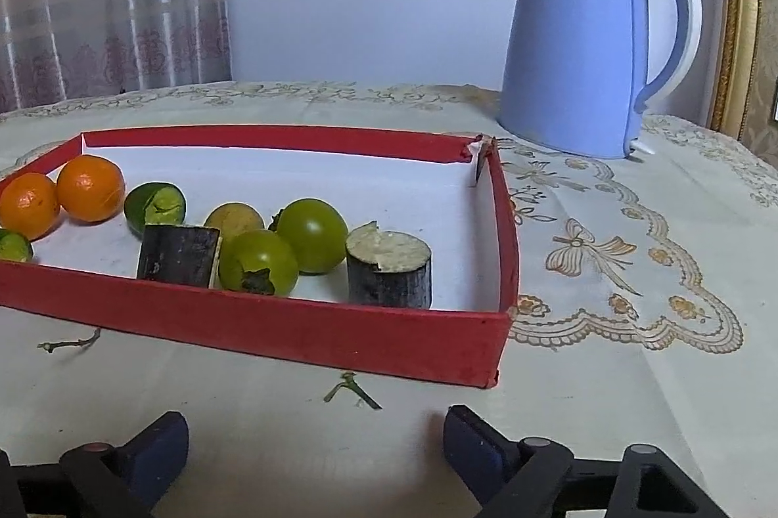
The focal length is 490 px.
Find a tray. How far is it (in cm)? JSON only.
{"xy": [421, 184], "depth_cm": 31.6}
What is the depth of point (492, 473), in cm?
9.9
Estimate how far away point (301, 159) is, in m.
0.33
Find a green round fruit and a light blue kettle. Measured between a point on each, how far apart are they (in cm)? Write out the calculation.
Green round fruit: at (315, 231), depth ~ 22.2 cm
Light blue kettle: at (578, 92), depth ~ 37.9 cm
Difference across the image ~ 29.2 cm
Depth difference = 37.9 - 22.2 = 15.7 cm
Straight-line distance = sqrt(difference across the image**2 + depth difference**2) = sqrt(29.2**2 + 15.7**2) = 33.2 cm
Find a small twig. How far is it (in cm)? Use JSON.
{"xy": [78, 343], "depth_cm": 20.0}
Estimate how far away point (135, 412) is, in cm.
17.0
